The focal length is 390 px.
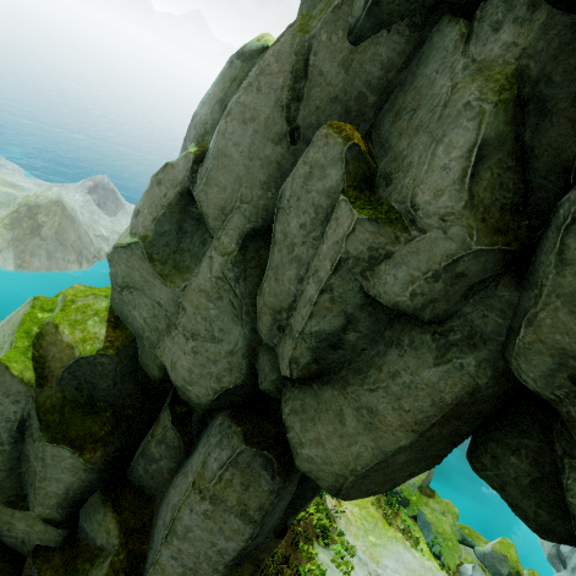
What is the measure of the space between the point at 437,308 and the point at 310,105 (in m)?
3.39

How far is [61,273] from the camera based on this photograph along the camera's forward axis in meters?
38.1

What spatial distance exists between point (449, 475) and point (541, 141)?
159 feet

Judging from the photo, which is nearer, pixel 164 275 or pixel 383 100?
pixel 383 100

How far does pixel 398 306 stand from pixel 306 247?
161cm

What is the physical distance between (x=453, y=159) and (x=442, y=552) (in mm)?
23239

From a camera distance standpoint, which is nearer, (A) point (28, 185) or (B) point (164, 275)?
(B) point (164, 275)

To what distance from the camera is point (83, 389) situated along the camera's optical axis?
30.5ft

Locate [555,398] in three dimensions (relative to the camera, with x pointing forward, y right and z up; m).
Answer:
(3.87, 2.60, -1.09)

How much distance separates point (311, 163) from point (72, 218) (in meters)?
41.4

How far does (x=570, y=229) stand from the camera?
3721 mm

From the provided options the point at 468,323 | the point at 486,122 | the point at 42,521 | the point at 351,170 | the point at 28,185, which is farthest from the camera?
the point at 28,185

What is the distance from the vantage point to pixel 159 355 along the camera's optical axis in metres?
8.33

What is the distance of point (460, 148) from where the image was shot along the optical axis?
14.0 ft

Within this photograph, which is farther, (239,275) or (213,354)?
(213,354)

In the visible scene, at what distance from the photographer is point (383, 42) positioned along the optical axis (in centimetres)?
539

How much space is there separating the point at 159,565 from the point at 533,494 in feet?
26.2

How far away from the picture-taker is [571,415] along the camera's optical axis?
12.2 feet

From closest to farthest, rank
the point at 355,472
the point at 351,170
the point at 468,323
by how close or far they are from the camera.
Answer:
the point at 468,323 → the point at 351,170 → the point at 355,472

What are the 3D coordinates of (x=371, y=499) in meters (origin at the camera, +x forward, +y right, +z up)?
(21.23, 4.66, -11.95)

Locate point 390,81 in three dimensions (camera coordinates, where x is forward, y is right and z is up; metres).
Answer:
(5.48, 1.32, 2.66)

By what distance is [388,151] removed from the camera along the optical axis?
5219 mm

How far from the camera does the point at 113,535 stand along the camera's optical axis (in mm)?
9060
